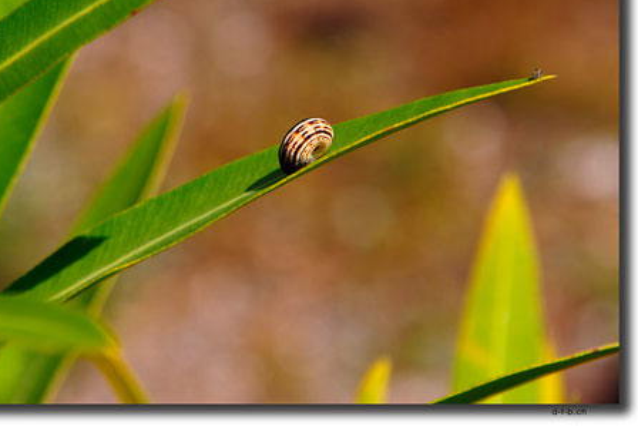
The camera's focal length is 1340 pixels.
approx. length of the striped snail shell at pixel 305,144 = 0.011m
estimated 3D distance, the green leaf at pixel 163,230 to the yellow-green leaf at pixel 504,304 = 0.114m
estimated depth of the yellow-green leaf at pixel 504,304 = 0.306m
